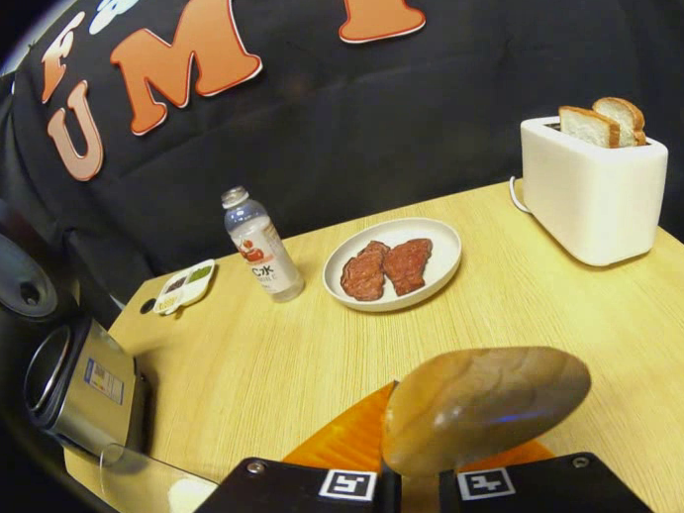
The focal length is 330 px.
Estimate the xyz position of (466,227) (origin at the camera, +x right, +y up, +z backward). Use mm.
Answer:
(191, 51, -461)

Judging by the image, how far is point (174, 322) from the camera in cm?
55.8

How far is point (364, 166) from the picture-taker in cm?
59.2

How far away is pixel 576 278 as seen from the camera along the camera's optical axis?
28.4cm

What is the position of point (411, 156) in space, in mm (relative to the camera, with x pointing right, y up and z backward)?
(126, 215, -568)

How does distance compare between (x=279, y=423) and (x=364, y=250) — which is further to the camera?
(x=364, y=250)

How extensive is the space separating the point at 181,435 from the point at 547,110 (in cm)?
85.4

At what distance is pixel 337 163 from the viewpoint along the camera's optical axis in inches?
23.41

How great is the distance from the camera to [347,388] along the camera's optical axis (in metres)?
0.29

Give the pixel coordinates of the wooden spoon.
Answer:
(483, 406)

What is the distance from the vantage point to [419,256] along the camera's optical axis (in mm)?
421

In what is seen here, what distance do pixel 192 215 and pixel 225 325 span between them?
1.179ft

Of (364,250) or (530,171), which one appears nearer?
(530,171)

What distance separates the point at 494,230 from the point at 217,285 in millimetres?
532

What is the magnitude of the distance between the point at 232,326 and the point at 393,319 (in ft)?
0.88

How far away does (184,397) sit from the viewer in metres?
0.36

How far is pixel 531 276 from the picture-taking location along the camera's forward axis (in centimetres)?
32.0
